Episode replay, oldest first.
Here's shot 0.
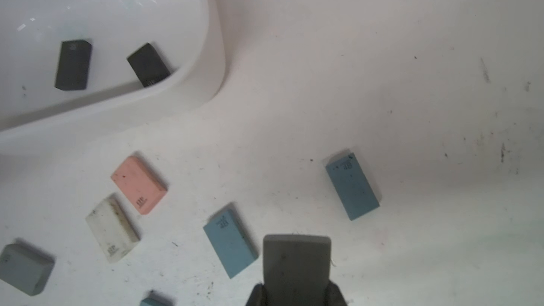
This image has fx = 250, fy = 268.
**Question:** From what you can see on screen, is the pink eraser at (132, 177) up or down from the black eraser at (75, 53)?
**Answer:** Down.

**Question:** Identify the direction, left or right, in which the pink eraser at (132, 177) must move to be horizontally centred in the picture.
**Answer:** Right.

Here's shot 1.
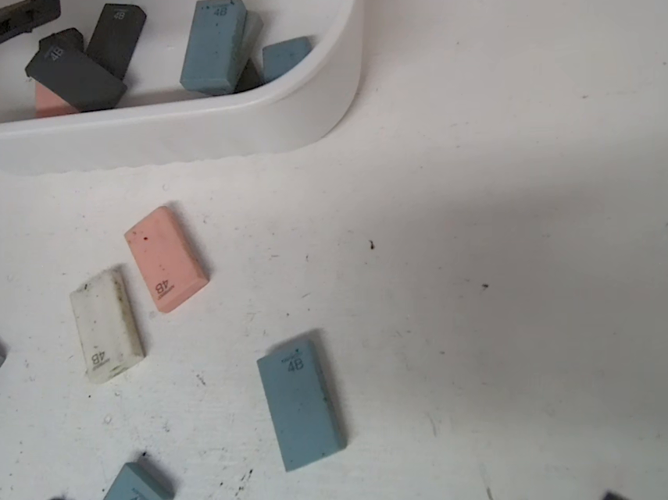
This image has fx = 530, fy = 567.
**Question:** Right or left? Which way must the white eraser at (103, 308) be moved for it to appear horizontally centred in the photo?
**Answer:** Right.

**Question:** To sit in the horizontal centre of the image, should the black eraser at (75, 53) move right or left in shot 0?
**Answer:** Right.

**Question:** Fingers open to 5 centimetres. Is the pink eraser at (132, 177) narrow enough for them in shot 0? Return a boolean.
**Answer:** True

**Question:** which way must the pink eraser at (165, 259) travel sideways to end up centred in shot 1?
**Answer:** Right.

